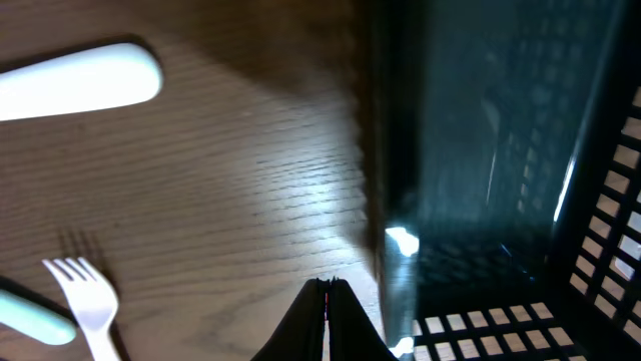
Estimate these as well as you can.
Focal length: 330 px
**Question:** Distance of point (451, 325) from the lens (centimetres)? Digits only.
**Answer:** 18.2

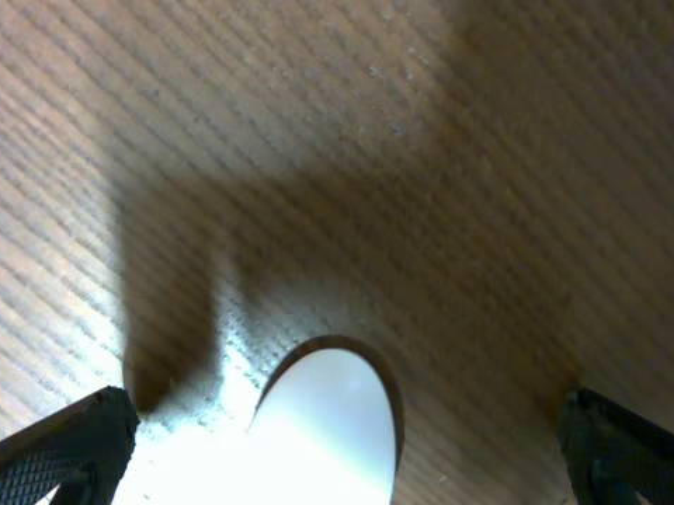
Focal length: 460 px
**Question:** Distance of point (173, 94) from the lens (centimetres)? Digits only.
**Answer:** 8.1

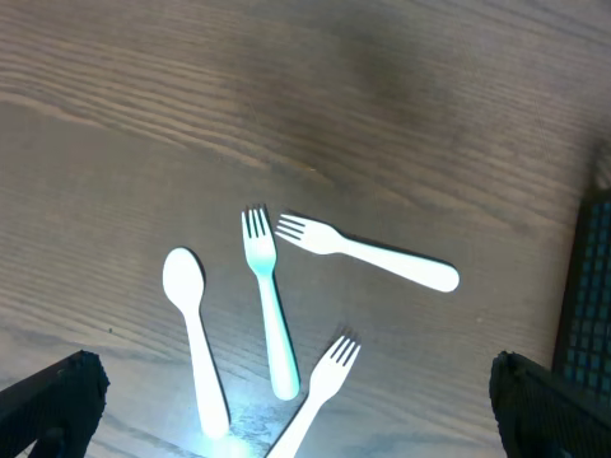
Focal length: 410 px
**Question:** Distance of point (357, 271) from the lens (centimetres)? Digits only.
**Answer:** 35.9

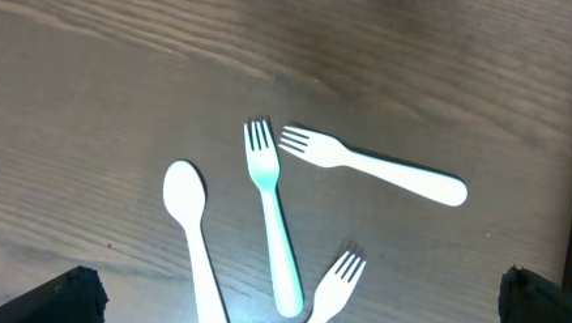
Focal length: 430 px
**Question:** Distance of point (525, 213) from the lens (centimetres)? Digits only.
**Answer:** 35.0

